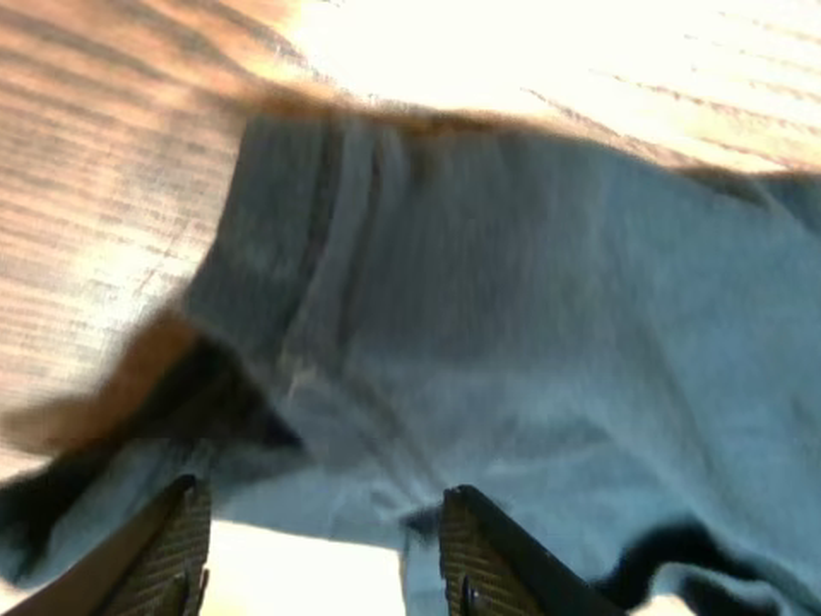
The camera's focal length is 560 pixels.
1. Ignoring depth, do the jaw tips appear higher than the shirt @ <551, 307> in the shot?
no
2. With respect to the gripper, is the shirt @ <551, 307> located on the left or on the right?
right
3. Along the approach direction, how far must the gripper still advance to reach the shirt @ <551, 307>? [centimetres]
around 5 cm
